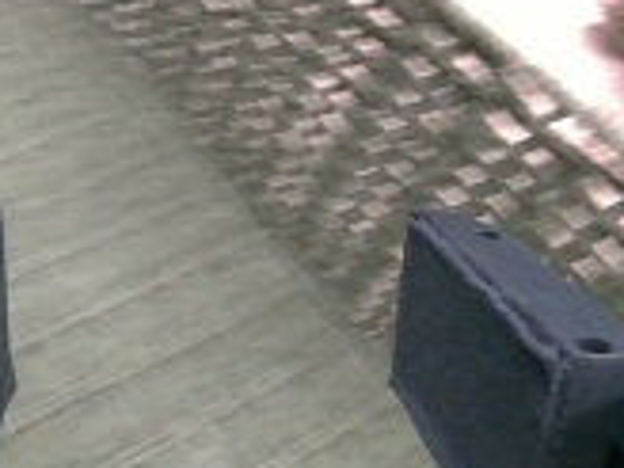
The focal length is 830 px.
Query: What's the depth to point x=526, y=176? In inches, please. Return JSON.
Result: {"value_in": 9.5}
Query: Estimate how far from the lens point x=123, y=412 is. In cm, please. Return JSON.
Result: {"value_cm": 25.3}
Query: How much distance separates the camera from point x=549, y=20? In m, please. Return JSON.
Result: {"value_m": 0.462}
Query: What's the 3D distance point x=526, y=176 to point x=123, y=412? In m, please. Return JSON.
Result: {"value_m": 0.136}
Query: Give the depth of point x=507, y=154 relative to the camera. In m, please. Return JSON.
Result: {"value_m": 0.242}
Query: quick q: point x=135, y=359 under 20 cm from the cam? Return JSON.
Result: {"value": false}
